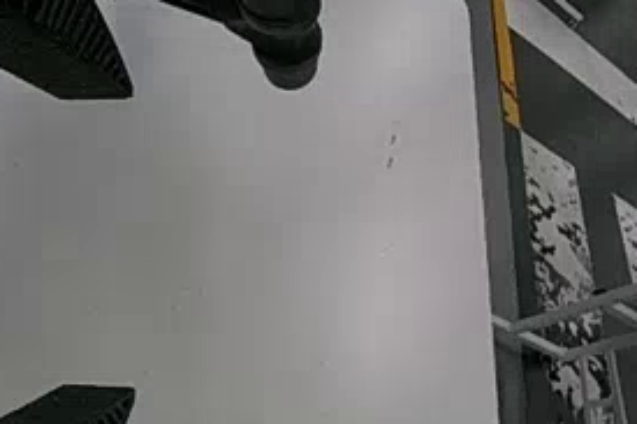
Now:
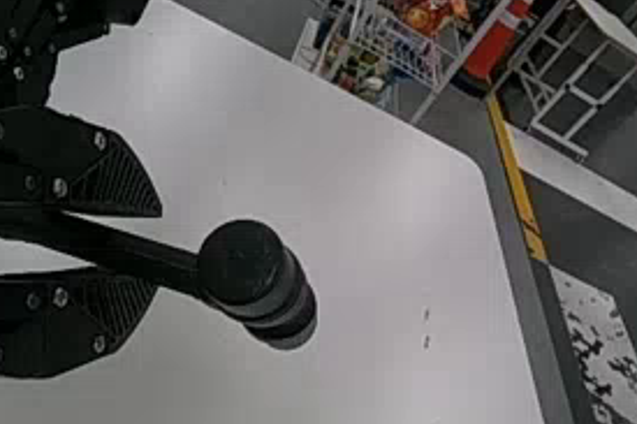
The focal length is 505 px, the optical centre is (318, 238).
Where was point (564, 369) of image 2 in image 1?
[515, 228]
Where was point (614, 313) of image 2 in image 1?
[572, 183]
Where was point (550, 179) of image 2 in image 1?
[537, 42]
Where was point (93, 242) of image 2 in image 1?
moved
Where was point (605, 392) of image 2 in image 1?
[549, 252]
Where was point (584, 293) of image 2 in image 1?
[549, 161]
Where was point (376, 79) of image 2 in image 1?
out of view
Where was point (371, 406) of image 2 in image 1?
[332, 214]
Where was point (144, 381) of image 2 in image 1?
[117, 166]
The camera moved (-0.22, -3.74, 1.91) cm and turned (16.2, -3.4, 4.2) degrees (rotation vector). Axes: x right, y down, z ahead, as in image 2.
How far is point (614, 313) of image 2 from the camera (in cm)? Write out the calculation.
Match in image 1: (572, 183)
Lens distortion: small
With the camera's turn undone = (572, 183) rotated by (-16.2, 3.4, -4.2) degrees = (612, 307)
Disparity in y = 307 − 313 = -6 px, too small to triangulate
Depth by eye ≈ 232.2 cm
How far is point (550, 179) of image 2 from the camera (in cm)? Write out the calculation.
Match in image 1: (537, 42)
Lens distortion: small
With the camera's turn undone = (537, 42) rotated by (-16.2, 3.4, -4.2) degrees = (548, 175)
Disparity in y = 175 − 179 = -4 px, too small to triangulate
Depth by eye ≈ 306.5 cm
